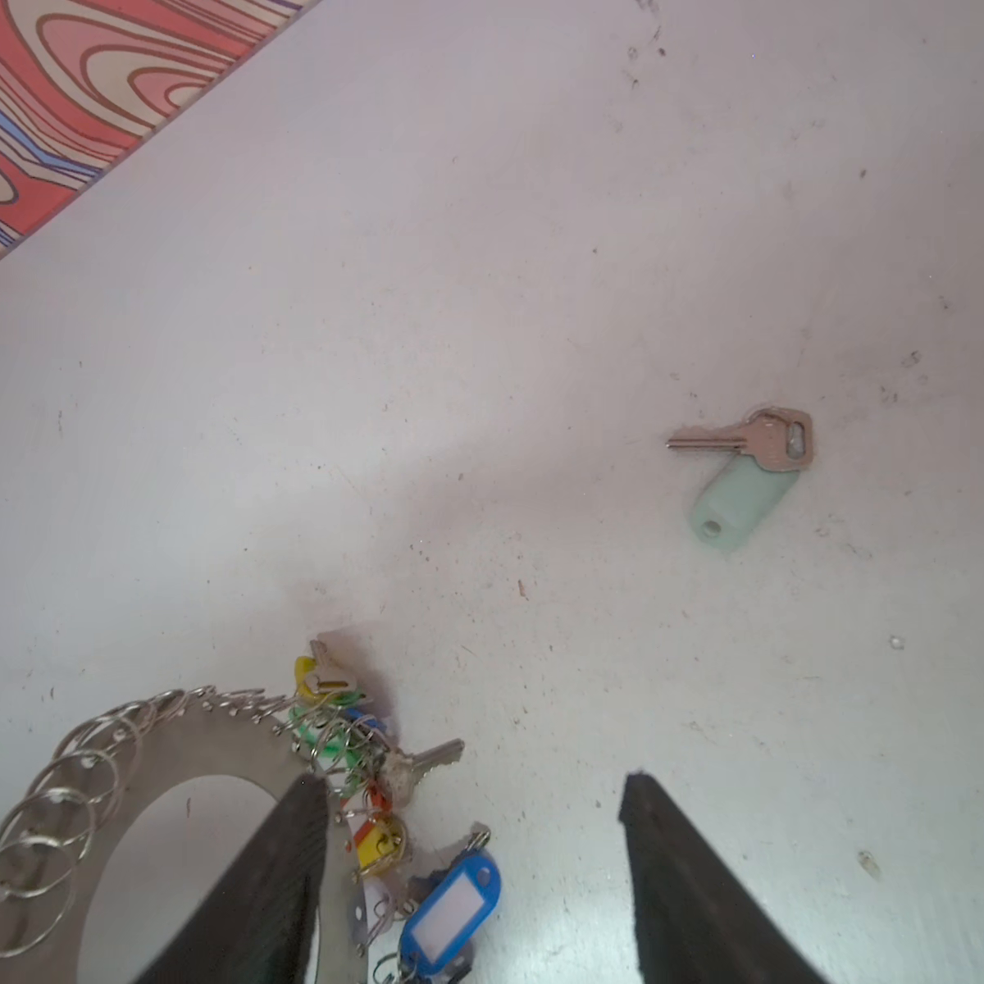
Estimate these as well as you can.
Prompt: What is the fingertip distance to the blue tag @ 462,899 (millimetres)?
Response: 180 mm

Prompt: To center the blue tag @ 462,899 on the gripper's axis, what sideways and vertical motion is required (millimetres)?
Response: 5 mm left / 163 mm down

